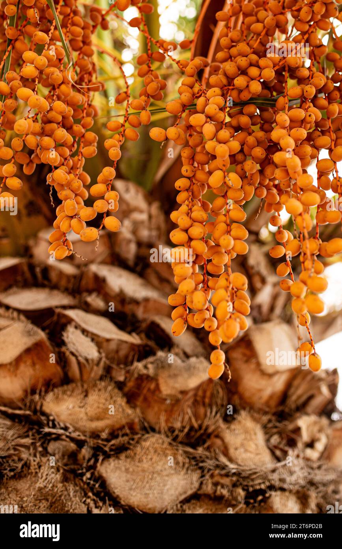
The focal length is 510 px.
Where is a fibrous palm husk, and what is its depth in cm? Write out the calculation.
Location: (175, 392)
Edges: (127, 381), (226, 405)
Apparent size = √((226 - 127)² + (405 - 381)²) = 102 px
True size ≈ 15.0 cm
Depth = focal length × true size / apparent size = 510 × 15.0 / 102 = 75.0 cm
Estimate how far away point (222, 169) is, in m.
0.513
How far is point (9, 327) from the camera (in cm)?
72.9
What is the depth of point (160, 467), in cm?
73.9
